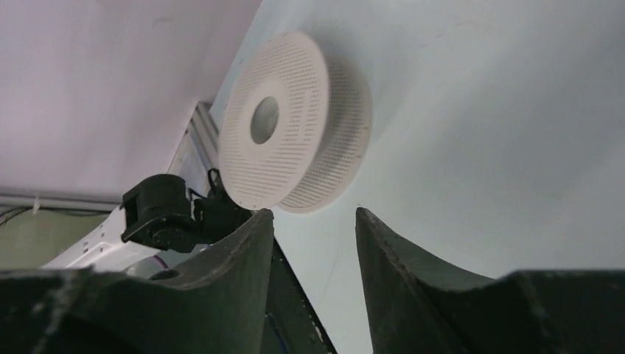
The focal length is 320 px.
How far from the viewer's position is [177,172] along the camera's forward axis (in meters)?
0.673

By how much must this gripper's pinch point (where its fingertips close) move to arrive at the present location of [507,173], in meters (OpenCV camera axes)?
(0.141, -0.021, 0.080)

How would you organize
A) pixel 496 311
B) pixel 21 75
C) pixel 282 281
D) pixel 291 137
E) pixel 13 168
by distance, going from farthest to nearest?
1. pixel 13 168
2. pixel 21 75
3. pixel 282 281
4. pixel 291 137
5. pixel 496 311

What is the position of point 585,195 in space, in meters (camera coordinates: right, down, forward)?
(0.169, 0.011, 0.196)

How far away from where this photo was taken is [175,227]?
367 millimetres

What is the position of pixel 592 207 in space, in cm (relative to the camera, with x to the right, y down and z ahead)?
(17.0, 1.8, 19.3)

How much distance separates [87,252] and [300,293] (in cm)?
26.3

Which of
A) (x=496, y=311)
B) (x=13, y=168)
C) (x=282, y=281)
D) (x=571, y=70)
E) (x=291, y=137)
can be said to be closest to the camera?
(x=496, y=311)

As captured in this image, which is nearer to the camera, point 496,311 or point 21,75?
point 496,311

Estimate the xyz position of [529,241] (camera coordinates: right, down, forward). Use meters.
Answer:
(0.146, 0.043, 0.213)

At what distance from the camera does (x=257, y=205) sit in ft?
1.095

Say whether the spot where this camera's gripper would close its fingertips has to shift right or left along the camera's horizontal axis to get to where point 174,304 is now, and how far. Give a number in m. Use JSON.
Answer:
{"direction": "left", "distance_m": 0.021}

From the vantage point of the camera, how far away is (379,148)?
31.4 centimetres

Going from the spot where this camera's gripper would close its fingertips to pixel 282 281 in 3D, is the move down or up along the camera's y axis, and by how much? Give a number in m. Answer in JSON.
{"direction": "down", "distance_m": 0.107}

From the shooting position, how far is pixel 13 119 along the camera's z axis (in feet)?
1.707

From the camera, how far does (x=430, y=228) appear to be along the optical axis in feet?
0.869

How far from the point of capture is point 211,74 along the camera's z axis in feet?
2.064

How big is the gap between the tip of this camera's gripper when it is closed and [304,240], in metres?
0.229

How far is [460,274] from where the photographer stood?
0.239 ft

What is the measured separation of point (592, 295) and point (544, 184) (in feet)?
0.718

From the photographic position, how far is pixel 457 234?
248 millimetres

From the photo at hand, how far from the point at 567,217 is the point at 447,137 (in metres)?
0.101

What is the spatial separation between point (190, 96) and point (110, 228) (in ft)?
1.129

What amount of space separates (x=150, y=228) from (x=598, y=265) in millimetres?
395

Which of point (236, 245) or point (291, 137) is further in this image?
point (291, 137)

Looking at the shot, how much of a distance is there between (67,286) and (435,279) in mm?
64

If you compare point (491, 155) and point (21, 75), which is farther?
point (21, 75)
